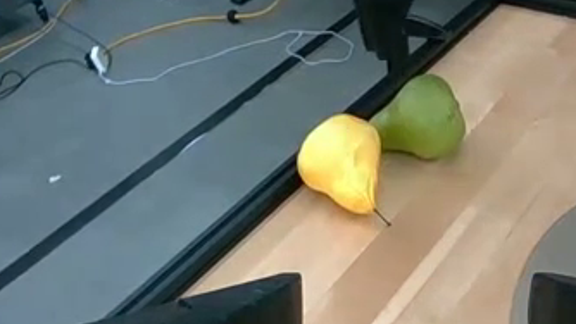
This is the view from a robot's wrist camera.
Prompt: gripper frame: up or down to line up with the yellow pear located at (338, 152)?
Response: down

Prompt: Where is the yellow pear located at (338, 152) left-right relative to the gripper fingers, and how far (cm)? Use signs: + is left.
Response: 3.6

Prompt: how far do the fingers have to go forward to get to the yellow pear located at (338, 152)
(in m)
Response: 0.401

